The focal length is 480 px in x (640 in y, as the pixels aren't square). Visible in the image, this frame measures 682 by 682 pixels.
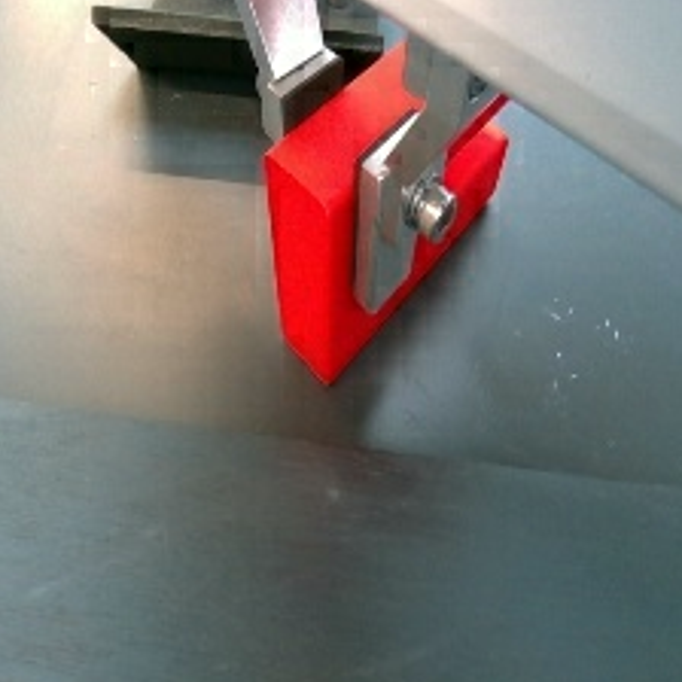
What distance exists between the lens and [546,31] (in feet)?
0.22

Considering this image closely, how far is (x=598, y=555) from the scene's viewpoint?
114 mm

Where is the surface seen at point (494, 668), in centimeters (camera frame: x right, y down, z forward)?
(2.6, 4.2, 8.2)

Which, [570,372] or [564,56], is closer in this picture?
[564,56]

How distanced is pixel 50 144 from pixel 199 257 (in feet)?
0.29

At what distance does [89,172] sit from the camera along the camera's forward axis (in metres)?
0.20

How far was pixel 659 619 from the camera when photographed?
98 mm

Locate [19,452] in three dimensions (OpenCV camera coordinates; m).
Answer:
(-0.084, 0.022, 0.120)

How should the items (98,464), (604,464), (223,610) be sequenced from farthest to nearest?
1. (604,464)
2. (98,464)
3. (223,610)

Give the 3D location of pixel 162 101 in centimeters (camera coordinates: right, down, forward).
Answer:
(-8.5, -8.6, 22.2)

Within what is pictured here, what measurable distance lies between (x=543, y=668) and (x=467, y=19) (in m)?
0.08

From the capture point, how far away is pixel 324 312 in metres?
0.14

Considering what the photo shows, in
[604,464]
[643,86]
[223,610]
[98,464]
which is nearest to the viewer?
[643,86]

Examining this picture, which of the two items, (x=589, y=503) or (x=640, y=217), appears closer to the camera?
(x=589, y=503)

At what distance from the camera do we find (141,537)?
9.8cm

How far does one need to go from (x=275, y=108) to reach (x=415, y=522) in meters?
0.09

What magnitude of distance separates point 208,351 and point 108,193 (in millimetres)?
77

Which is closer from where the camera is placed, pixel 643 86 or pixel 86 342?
pixel 643 86

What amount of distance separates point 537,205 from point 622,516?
0.365ft

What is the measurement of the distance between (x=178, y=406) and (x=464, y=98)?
114 mm

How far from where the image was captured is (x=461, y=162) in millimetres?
179

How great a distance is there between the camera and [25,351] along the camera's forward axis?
6.45 inches

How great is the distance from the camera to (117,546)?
95 mm
